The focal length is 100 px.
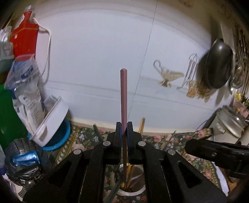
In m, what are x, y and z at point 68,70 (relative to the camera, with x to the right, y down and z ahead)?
(-0.193, -0.103, 0.273)

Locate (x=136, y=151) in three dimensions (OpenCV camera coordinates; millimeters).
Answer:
(10, 44, 75)

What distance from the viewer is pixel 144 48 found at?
0.837 ft

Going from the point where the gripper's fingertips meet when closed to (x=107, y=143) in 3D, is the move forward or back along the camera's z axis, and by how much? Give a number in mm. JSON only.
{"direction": "back", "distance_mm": 50}

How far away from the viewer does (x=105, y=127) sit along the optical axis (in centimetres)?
38.2

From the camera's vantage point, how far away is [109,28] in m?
0.22

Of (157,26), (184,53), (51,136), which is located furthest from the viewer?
(184,53)

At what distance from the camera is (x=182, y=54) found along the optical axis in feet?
0.86

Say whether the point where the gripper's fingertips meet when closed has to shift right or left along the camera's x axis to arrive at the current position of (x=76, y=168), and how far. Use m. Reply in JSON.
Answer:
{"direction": "left", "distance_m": 0.035}

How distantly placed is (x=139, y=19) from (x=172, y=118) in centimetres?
41.0

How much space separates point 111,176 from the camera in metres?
0.17

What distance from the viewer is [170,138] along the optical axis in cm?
41.6

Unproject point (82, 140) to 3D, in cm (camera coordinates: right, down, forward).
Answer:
(-16.8, 15.7, 33.5)

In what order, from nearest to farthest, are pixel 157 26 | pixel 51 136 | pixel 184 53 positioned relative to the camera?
1. pixel 51 136
2. pixel 157 26
3. pixel 184 53

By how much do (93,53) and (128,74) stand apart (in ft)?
0.42

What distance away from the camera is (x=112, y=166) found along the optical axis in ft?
0.88

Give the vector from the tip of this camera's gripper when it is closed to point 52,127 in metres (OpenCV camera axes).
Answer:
(-0.187, 0.034, 0.057)

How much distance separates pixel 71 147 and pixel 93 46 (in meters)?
0.35

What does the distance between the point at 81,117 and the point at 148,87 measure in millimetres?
293

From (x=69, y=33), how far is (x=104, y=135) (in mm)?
411

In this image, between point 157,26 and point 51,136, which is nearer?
point 51,136

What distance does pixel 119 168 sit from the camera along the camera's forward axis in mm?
191

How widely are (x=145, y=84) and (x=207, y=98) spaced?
35.9 centimetres

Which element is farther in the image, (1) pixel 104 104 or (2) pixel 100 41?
(1) pixel 104 104

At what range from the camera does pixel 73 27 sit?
0.20 metres

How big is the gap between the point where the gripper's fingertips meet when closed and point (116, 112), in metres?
0.23

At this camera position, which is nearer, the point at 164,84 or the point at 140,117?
the point at 164,84
